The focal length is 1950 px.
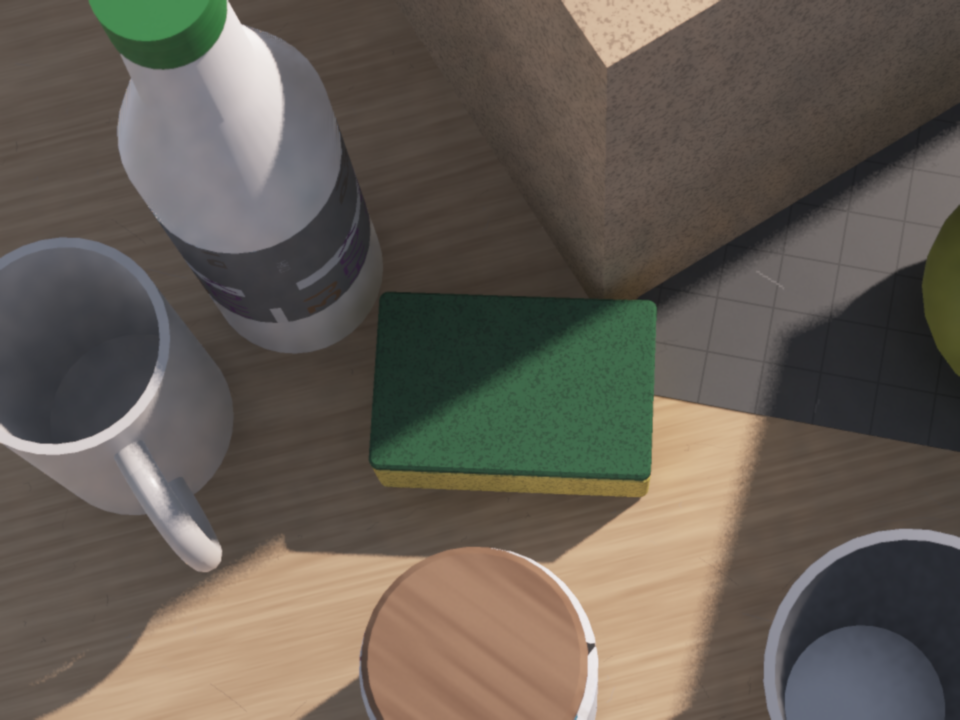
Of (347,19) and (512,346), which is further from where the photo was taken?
(347,19)

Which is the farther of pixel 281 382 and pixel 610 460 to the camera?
pixel 281 382

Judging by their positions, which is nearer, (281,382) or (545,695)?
(545,695)

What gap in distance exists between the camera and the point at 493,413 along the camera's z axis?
2.039 feet

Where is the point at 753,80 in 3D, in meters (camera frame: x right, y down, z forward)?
(0.073, -0.075, 0.523)

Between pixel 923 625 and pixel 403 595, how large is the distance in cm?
18.6

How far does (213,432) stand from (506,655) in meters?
0.168

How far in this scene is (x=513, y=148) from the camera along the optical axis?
25.16 inches

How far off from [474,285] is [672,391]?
0.253 ft

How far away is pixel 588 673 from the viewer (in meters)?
0.522

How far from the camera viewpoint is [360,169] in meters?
0.684

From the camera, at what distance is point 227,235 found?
54.1 centimetres

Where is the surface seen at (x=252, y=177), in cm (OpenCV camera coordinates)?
(-6.1, -4.9, 52.1)

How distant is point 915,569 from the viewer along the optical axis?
22.18 inches

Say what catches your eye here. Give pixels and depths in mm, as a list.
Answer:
- sponge (514, 393): 623 mm
- bottle (245, 170): 518 mm

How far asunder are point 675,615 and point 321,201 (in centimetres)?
18.9

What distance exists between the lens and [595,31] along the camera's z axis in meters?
0.455

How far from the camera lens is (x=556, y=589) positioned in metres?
0.511
